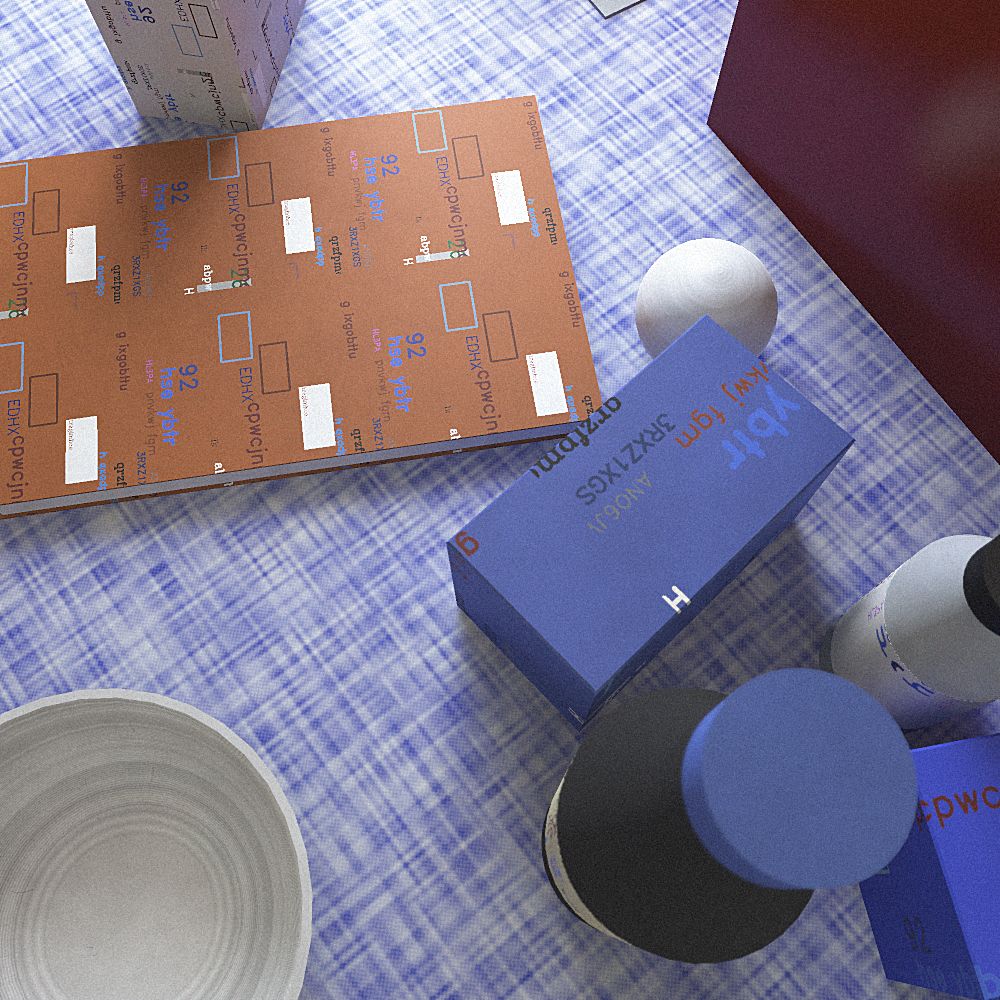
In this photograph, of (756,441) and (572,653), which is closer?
(572,653)

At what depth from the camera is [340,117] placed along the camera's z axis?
47.5 cm

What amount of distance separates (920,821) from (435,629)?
0.180 meters

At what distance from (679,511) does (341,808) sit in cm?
16.3

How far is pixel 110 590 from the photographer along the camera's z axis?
0.389m

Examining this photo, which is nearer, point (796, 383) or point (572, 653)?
point (572, 653)

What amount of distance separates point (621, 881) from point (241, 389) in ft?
0.889

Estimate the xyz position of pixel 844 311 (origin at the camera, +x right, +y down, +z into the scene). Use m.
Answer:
(0.151, -0.083, 0.434)

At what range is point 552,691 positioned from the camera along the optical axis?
1.154ft

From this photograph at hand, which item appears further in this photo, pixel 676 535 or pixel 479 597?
pixel 479 597

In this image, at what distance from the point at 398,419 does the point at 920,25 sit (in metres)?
0.232

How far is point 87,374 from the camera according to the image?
40.8 centimetres

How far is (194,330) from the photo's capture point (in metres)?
0.416

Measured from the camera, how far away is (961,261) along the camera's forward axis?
368mm

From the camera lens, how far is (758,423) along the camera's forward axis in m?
0.330

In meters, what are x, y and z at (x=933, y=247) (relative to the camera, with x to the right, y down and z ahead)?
(0.165, -0.096, 0.378)

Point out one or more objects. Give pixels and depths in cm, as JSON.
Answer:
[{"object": "bottle", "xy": [727, 812], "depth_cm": 13.7}]

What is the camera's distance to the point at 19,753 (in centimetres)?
33.3
